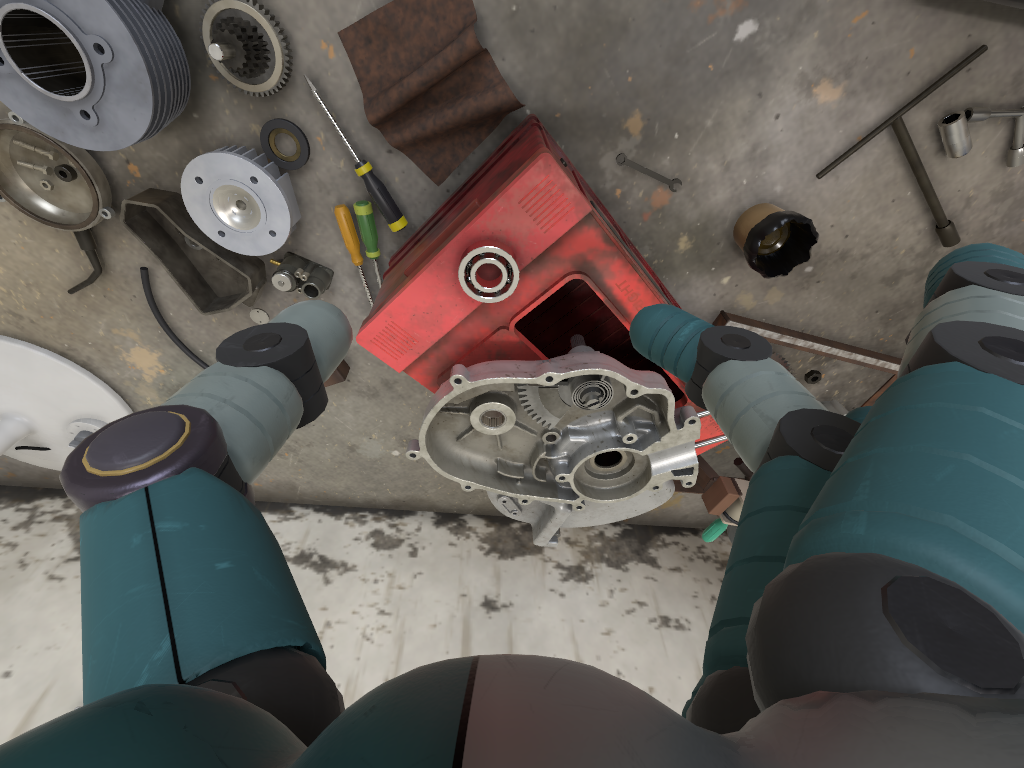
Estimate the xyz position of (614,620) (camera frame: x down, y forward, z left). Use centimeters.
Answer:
(47.2, 88.5, -20.5)

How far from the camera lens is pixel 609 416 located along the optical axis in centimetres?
49.6

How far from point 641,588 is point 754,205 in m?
0.763

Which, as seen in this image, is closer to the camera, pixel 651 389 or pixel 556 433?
pixel 651 389

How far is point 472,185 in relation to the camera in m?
0.508

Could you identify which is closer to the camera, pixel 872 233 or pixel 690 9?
pixel 690 9

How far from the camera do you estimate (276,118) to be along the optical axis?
20.00 inches

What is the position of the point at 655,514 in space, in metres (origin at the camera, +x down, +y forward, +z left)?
(0.307, 1.042, -0.338)

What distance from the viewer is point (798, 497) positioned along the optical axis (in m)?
0.108

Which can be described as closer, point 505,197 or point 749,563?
point 749,563

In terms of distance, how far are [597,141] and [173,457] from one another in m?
0.555

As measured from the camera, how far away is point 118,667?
0.075 metres

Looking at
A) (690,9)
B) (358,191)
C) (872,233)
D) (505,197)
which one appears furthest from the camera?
(872,233)

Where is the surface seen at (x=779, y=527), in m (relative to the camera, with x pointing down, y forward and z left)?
(0.033, 0.103, -0.062)

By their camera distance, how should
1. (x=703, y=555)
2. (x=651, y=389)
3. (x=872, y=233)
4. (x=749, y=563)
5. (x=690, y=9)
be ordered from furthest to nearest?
(x=703, y=555)
(x=872, y=233)
(x=690, y=9)
(x=651, y=389)
(x=749, y=563)

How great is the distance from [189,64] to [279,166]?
11.9 cm

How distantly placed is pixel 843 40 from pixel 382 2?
488 millimetres

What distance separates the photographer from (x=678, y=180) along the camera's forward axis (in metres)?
0.560

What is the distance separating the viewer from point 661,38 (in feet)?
1.546

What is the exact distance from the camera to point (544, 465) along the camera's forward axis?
0.548 m

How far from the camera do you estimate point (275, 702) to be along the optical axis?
0.239 feet

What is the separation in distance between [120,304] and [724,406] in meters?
0.834

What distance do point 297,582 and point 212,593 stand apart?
0.913 metres
